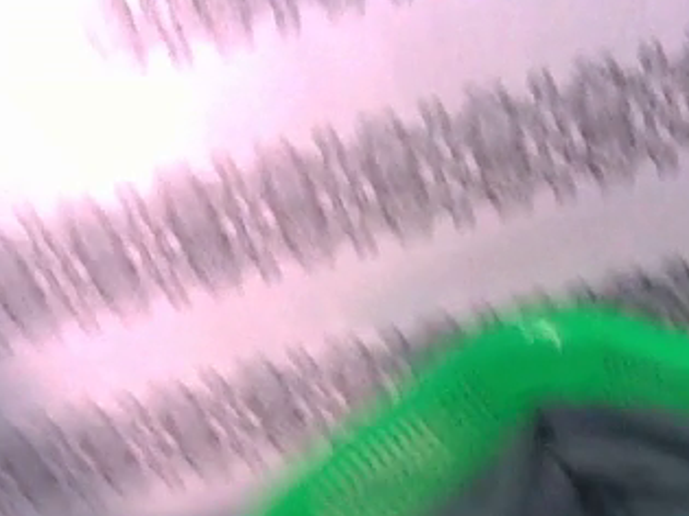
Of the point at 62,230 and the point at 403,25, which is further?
the point at 62,230

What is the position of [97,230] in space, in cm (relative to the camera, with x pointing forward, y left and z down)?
(51.0, 14.3, -1.5)

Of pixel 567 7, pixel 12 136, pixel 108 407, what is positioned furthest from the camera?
pixel 108 407

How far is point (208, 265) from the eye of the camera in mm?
518

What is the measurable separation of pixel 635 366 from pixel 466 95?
0.177m

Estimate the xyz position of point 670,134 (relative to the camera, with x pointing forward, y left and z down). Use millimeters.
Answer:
(469, -179, -68)

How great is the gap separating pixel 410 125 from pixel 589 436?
19.8cm

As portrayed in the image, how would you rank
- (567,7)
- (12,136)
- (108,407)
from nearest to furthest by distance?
(567,7) → (12,136) → (108,407)

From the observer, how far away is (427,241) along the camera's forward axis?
0.505 m

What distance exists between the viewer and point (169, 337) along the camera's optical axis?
54.1 cm

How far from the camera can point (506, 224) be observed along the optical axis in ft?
1.633

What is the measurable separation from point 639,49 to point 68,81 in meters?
0.300

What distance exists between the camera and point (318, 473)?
0.450 meters

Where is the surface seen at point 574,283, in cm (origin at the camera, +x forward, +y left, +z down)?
(51.4, -13.9, 1.5)

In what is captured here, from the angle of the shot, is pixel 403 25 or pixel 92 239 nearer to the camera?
pixel 403 25

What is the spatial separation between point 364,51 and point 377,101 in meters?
0.027

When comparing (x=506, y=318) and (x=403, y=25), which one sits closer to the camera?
(x=403, y=25)

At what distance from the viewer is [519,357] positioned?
1.661ft

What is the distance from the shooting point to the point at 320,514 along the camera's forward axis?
442mm

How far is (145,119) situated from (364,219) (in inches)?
5.18

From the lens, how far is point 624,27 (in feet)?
1.457

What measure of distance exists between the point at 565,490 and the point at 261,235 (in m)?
0.224

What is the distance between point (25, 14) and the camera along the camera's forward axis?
1.494ft
